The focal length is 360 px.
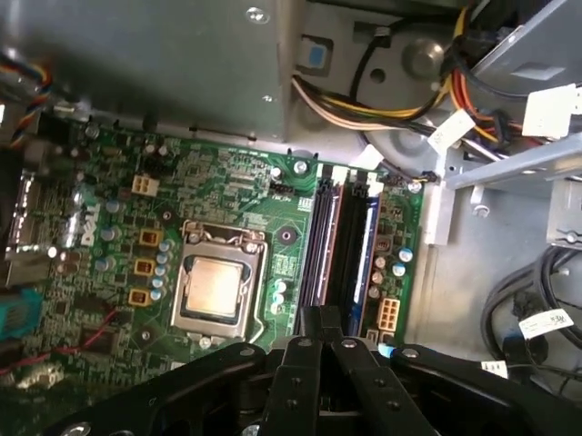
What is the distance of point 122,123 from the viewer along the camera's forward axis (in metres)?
0.229

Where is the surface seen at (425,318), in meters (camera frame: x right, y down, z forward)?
(0.089, 0.064, 0.238)

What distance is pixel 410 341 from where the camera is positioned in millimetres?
233

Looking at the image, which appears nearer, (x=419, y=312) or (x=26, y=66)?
(x=26, y=66)

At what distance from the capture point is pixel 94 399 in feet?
0.665

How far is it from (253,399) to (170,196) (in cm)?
14.8

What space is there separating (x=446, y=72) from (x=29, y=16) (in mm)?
190

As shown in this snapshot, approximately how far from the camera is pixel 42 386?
0.691 ft

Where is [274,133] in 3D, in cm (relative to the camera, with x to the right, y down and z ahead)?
(-1.0, -5.2, 21.4)

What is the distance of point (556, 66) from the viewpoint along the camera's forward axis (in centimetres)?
16.1

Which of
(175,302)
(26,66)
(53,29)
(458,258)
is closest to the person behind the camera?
(53,29)

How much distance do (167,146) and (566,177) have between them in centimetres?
22.0

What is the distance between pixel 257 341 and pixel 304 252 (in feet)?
0.203

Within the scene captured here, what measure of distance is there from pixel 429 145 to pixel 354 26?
9.3cm

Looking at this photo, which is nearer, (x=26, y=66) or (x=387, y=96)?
(x=26, y=66)

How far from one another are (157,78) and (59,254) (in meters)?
0.133

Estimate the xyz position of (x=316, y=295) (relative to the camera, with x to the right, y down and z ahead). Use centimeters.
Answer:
(1.4, 4.3, 21.1)

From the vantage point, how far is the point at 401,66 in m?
0.236

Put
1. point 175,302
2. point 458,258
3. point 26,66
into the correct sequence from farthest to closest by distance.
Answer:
point 458,258 > point 175,302 > point 26,66

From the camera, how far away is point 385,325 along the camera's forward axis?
0.211 m

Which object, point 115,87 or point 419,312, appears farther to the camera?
point 419,312

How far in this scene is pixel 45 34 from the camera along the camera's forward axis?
0.422 feet

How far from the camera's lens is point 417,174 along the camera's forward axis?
0.232 meters
